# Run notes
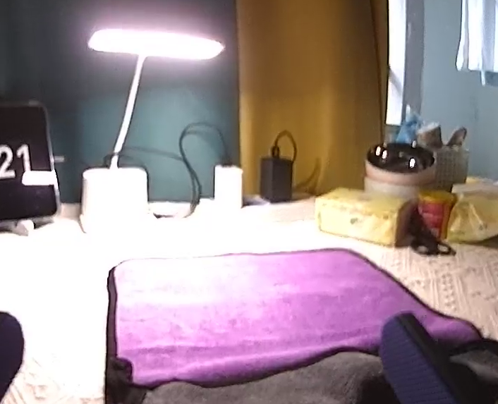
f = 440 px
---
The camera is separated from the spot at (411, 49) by 236.6 cm.
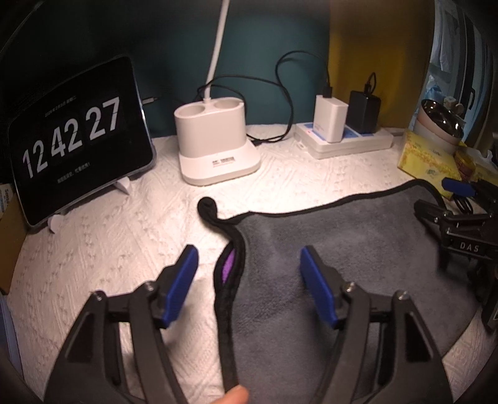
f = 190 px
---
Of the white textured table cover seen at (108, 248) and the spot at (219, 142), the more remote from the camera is the spot at (219, 142).
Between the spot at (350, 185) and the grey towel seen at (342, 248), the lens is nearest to the grey towel seen at (342, 248).
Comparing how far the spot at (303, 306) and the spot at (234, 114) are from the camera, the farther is the spot at (234, 114).
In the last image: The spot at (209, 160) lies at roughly 23.4 cm from the camera.
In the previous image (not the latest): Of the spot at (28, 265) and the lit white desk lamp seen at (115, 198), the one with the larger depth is the lit white desk lamp seen at (115, 198).
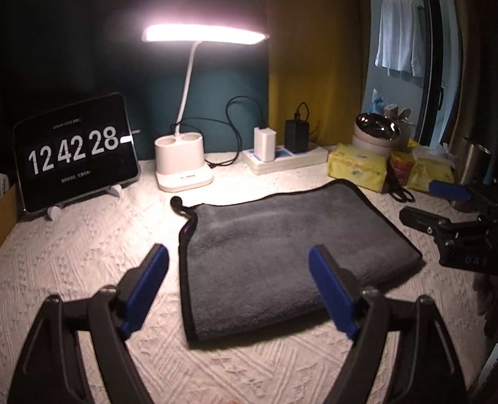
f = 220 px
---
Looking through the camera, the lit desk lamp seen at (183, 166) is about 38.9 cm away.
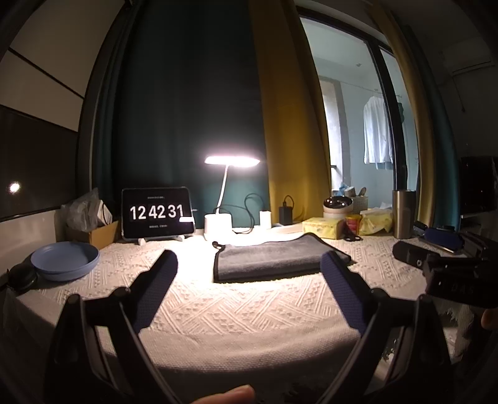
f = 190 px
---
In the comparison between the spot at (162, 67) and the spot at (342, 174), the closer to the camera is the spot at (162, 67).
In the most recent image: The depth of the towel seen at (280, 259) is 39.6 cm.
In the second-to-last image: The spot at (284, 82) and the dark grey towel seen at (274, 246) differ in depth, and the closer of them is the dark grey towel seen at (274, 246).
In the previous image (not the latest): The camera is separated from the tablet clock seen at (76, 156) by 29.2 cm.
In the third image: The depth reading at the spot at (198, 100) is 38.3 cm.
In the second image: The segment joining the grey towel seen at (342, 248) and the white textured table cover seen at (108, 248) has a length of 22.4 cm.
